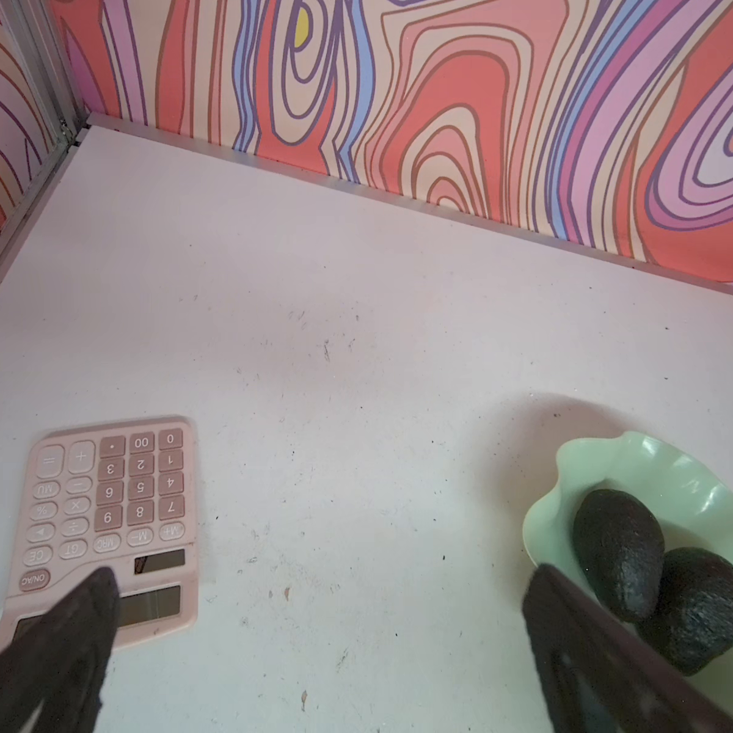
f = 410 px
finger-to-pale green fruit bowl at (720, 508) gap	429 millimeters
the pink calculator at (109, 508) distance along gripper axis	162 millimeters
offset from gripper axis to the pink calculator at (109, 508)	Left by 149 millimeters; down by 136 millimeters
